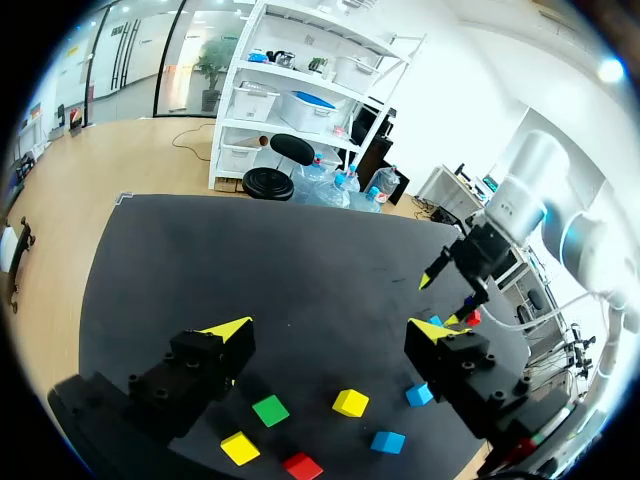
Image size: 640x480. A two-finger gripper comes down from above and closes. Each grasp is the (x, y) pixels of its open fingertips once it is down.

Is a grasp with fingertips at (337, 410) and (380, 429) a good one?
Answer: No

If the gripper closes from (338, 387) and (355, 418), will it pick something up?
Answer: Yes

